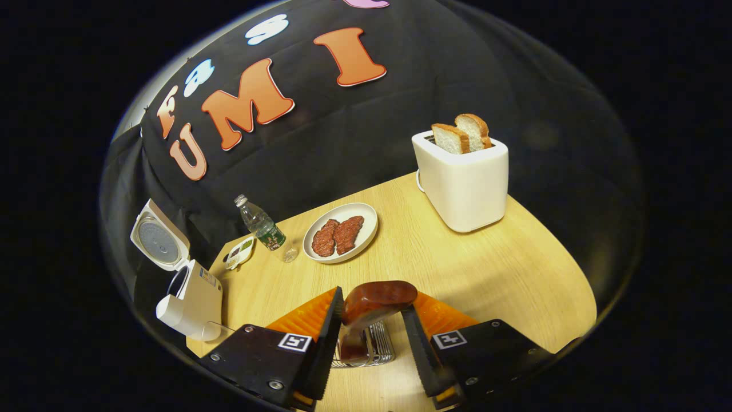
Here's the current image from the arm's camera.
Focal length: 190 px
[INFO] the point at 504,155 depth from viewpoint: 202 millimetres
[INFO] the point at 355,88 distance from the point at 324,186: 433 millimetres
[INFO] the point at 251,124 / the point at 343,285 distance: 669 millimetres
